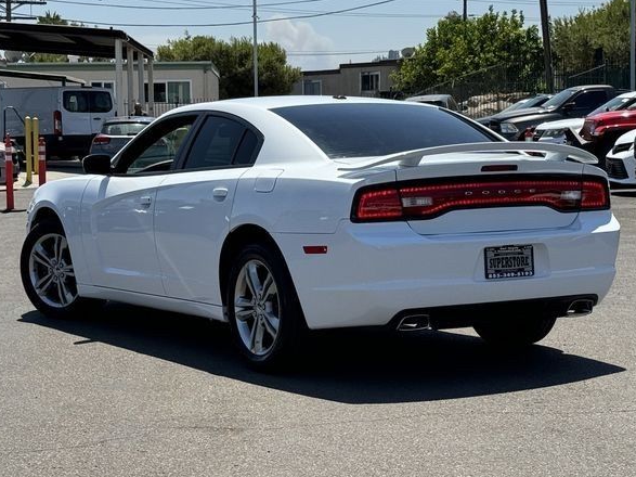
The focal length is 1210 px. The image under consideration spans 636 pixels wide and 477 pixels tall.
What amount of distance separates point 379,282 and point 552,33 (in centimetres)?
6126

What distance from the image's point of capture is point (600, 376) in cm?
659

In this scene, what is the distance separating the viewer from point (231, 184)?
695 centimetres

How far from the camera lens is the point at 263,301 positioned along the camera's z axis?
6.72 m

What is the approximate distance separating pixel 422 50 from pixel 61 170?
4355 cm

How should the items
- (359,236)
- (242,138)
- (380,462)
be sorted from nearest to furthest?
1. (380,462)
2. (359,236)
3. (242,138)

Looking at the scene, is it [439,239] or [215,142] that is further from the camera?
[215,142]

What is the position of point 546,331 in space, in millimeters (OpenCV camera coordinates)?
(1385, 561, 7359)

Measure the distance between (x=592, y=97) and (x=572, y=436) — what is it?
77.5 ft

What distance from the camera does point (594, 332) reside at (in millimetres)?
7980

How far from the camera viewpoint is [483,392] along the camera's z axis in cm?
620

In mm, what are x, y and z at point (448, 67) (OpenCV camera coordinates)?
(7378, -9683, 68836)

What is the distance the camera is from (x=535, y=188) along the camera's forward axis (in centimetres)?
651

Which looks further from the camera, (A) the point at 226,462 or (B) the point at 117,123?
(B) the point at 117,123

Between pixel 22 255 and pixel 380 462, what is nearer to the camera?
pixel 380 462

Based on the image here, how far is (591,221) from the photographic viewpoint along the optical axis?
670cm

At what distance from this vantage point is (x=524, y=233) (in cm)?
642

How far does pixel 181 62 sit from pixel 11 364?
192 ft

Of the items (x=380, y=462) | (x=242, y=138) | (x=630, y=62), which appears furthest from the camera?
(x=630, y=62)

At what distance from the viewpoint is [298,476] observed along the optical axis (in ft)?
15.8

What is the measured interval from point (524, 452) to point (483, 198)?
1.66 metres

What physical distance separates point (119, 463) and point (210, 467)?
398 mm

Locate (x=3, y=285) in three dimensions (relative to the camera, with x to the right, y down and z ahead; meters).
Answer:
(-2.77, 0.42, 10.72)
